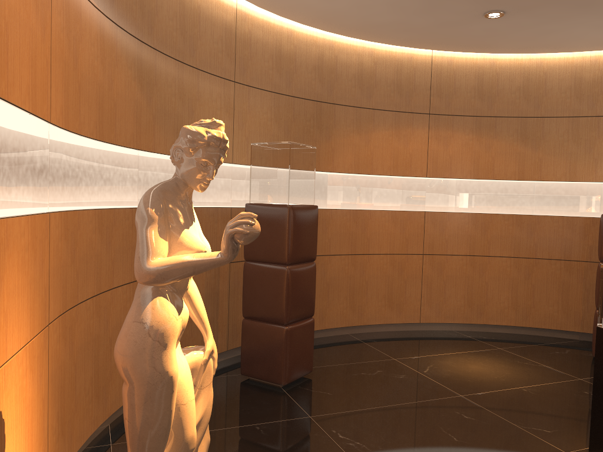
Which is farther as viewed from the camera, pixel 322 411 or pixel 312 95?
pixel 312 95

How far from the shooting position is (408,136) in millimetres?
6114

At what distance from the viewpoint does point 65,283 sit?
264cm

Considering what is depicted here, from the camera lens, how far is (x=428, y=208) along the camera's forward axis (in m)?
6.22

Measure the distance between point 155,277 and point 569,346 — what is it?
5.50 m

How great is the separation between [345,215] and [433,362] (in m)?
1.83

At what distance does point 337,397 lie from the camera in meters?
4.10

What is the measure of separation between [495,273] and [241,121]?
11.7 ft

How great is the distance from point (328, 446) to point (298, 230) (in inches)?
65.5

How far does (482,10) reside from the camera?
4734 millimetres

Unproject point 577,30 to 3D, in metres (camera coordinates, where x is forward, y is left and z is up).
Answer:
(5.20, -2.75, 1.94)

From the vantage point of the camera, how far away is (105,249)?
3.22m

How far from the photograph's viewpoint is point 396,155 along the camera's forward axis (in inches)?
240

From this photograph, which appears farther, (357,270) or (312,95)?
(357,270)

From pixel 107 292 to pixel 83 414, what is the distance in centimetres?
72

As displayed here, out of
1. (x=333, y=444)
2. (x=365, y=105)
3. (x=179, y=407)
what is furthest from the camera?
(x=365, y=105)

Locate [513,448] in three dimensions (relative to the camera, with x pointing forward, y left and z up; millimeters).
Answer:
(3335, -1356, -1423)

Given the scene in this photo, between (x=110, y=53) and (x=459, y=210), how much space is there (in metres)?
4.42

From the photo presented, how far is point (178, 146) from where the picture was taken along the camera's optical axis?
1908 millimetres

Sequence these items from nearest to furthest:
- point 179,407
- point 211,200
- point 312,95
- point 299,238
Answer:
point 179,407 → point 299,238 → point 211,200 → point 312,95

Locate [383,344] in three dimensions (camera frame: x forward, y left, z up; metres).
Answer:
(5.66, -0.89, -1.29)

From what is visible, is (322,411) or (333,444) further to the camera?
(322,411)

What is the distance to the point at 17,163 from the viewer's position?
194 centimetres
